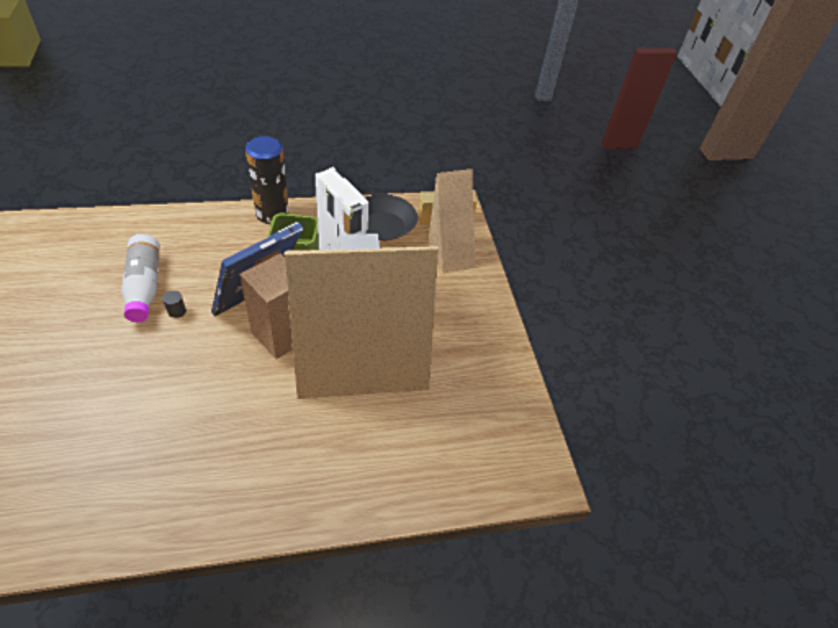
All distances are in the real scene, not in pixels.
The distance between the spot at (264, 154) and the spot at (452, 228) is 294 mm.
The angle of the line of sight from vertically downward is 40°.
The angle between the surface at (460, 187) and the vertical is 29°.
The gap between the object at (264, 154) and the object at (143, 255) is 153 mm.
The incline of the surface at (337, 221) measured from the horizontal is 90°.
